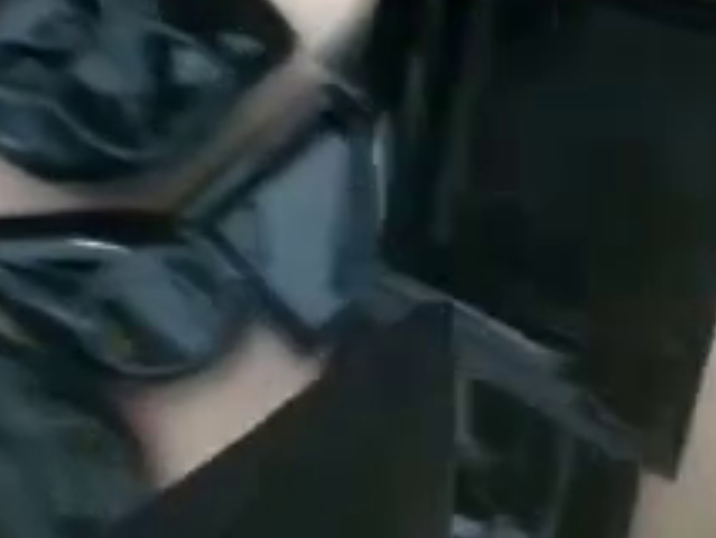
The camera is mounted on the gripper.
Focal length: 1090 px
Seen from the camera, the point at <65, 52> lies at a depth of 33.6 cm.
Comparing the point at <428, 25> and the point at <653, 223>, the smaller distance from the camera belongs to the point at <653, 223>.
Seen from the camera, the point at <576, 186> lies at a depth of 13.6 cm.
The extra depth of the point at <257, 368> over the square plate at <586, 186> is 18.3 cm.
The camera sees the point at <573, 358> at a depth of 14.3 cm.
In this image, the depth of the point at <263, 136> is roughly 33.0 cm.
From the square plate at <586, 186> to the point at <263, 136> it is 20.5 cm.
